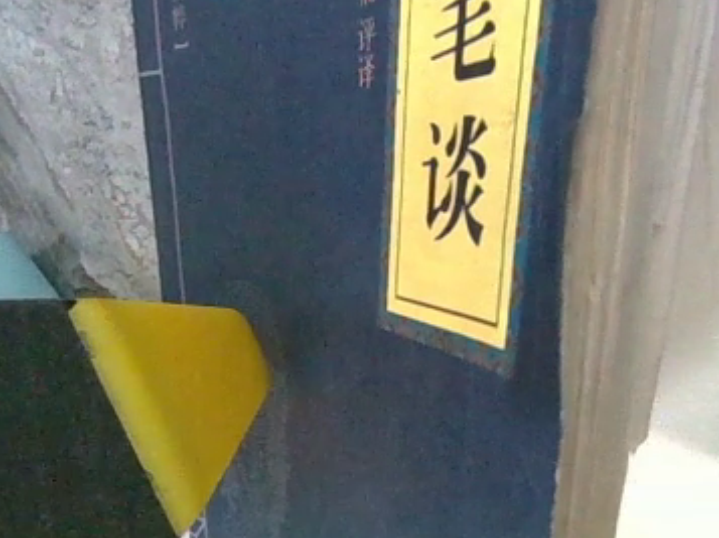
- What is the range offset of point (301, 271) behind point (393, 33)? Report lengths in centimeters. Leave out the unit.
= 3.0
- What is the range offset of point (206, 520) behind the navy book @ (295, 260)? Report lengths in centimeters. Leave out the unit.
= 5.1
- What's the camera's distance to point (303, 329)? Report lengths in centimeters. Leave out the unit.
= 13.6
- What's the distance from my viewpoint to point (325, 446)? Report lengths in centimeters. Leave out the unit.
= 13.5
